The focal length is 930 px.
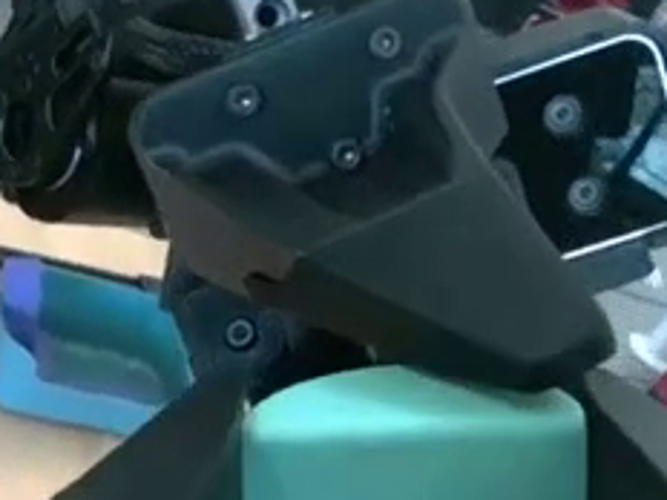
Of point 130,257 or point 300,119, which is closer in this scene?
point 300,119

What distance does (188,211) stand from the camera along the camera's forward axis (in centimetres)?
14.5

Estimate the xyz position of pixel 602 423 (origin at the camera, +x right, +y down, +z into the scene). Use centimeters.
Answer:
(2.6, 1.7, 9.3)

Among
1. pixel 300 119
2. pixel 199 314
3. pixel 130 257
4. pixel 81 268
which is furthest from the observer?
pixel 130 257

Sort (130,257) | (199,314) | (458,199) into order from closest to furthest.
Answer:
(458,199)
(199,314)
(130,257)

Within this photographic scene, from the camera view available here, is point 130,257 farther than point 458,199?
Yes

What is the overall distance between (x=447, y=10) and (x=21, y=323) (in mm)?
527

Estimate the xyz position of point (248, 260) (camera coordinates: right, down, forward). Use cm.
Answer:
(-1.2, 0.2, 13.5)

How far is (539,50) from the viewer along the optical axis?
19.5 centimetres

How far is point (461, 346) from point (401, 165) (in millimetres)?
45

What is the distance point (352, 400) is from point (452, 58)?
0.071 m

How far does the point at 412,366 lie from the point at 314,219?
2.7cm

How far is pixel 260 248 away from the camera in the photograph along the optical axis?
0.131m

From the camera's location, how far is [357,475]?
99 millimetres

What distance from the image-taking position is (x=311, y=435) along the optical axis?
0.098m

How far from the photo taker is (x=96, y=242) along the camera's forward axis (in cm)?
87.4

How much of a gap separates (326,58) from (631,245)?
93 mm

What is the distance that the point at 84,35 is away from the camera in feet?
0.880

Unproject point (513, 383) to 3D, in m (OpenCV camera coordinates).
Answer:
(0.019, 0.014, 0.101)

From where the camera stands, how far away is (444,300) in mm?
109

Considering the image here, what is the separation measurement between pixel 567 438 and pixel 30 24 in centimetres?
25.2

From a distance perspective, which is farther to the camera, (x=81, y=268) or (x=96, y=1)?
(x=81, y=268)

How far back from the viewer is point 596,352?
3.90 inches
